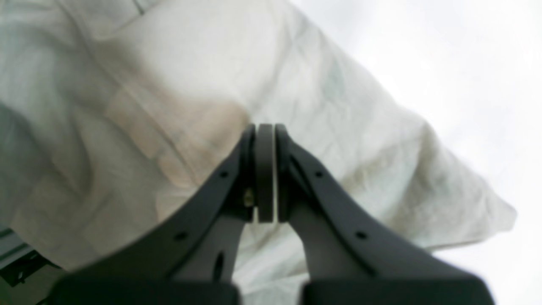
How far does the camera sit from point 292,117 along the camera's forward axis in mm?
149

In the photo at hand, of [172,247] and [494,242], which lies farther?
[494,242]

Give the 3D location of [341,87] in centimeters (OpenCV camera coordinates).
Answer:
(4.4, -4.1, 14.7)

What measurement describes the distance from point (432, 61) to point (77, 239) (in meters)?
0.26

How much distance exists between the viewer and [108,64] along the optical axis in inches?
5.36

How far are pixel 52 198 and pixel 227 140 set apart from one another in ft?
0.39

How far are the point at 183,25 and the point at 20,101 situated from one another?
0.348 feet

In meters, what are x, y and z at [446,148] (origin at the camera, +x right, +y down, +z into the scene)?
(0.117, -0.003, 0.154)

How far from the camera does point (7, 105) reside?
134mm

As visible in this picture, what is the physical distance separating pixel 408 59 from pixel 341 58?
0.04 metres

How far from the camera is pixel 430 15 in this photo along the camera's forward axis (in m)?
0.14

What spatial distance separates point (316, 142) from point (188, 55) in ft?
0.32

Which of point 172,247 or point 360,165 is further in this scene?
point 360,165

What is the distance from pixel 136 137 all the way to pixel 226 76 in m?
0.07

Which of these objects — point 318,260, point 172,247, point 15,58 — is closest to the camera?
point 172,247

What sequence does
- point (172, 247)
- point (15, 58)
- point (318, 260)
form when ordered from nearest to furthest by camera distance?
point (172, 247) → point (318, 260) → point (15, 58)

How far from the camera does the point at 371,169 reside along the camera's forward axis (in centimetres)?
14.7

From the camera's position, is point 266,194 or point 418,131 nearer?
point 266,194

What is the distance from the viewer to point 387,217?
0.488 feet

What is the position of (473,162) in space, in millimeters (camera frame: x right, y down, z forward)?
(136, 6, 156)

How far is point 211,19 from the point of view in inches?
5.48

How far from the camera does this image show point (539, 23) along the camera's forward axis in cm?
14.2

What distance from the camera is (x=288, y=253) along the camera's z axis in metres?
0.16
